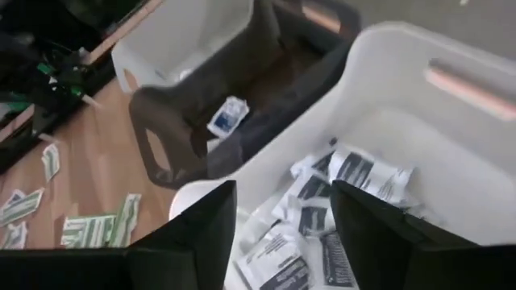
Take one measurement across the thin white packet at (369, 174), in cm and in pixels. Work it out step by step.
Actual size ≈ 5.4 cm
Edge pixels: (331, 160), (404, 187)
Size in pixels = √((404 - 331)² + (187 - 160)²) = 78 px
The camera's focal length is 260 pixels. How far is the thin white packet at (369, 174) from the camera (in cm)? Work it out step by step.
Distance = focal length · actual size / size in pixels = 260 · 5.4 / 78 = 18.0 cm
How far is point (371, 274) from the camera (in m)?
0.075
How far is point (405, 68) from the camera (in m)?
0.176
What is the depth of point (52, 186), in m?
0.399
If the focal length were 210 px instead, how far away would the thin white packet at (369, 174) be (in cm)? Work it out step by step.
Distance = focal length · actual size / size in pixels = 210 · 5.4 / 78 = 14.5 cm
